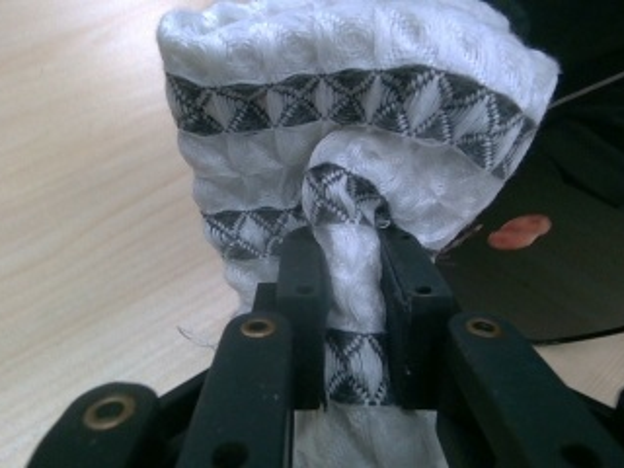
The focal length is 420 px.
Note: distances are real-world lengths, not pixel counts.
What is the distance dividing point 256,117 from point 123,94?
0.18 m

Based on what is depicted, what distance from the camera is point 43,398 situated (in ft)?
0.55

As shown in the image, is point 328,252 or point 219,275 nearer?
point 328,252

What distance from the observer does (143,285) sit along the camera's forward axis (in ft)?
0.64

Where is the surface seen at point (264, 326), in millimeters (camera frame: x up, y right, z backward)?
(-15, -8, -70)

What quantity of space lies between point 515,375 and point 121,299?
0.572 ft

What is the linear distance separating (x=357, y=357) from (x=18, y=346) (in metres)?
0.16

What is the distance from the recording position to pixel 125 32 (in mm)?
270

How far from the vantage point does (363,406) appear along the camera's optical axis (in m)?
0.08

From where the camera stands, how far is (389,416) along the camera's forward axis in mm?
83

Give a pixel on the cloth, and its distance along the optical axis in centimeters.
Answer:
(351, 117), 9.6 centimeters

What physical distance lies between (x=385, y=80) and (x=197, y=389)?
0.234 ft

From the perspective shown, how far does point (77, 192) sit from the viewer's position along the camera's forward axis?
21.2 cm

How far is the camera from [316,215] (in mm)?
94

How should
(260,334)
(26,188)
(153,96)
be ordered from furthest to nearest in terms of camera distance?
1. (153,96)
2. (26,188)
3. (260,334)

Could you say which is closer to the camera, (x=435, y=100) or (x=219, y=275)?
(x=435, y=100)

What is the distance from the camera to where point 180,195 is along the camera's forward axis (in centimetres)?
22.0

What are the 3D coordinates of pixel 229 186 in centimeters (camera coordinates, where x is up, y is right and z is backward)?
(1.3, -2.2, -11.4)
